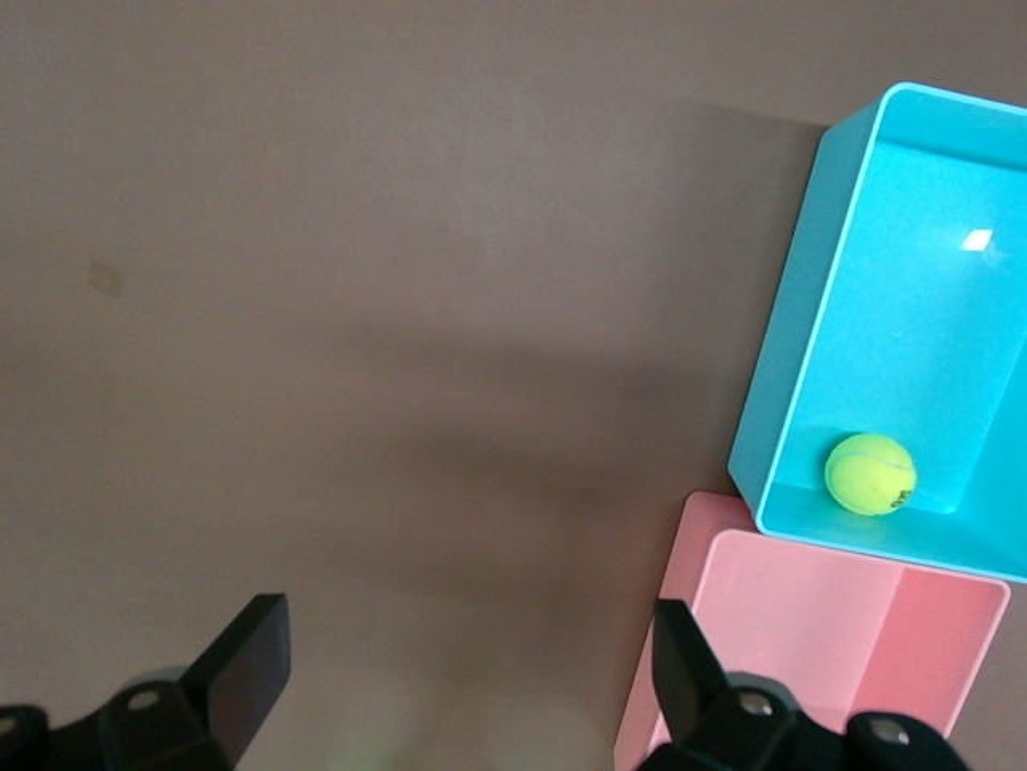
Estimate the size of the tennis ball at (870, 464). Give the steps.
True size ≈ 6.7 cm
Edge pixels: (870, 434), (870, 514)
Size in pixels = 514 − 434 = 80 px
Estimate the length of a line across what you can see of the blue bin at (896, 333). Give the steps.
True size ≈ 32.7 cm
Edge pixels: (871, 552), (956, 94)
Size in pixels = √((956 − 871)² + (552 − 94)²) = 466 px
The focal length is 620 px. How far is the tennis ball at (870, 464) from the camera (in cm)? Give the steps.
Depth = focal length × true size / size in pixels = 620 × 6.7 / 80 = 51.9 cm
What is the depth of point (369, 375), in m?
0.54
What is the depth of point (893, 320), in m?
0.53
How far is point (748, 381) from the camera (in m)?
0.54
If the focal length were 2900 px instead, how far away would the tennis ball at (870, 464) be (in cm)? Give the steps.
Depth = focal length × true size / size in pixels = 2900 × 6.7 / 80 = 242.9 cm
